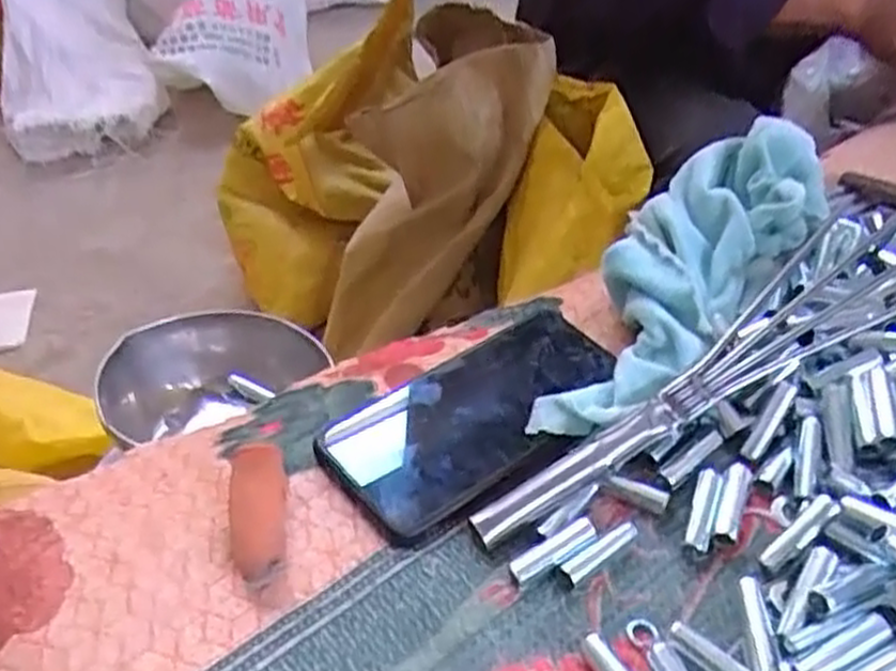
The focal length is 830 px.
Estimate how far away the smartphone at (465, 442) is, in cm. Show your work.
Edge pixels: (352, 498), (595, 342)
Physical size parallel to the image plane ≈ 14.9 cm
Size in pixels = √((595 - 352)² + (498 - 342)²) = 289 px
Distance = focal length × physical size / size in pixels = 830 × 14.9 / 289 = 42.8 cm
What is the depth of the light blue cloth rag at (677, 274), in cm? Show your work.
Edge pixels: (806, 132), (532, 434)
Physical size parallel to the image plane ≈ 23.0 cm
Size in pixels = √((806 - 532)² + (434 - 132)²) = 408 px
Distance = focal length × physical size / size in pixels = 830 × 23.0 / 408 = 46.8 cm
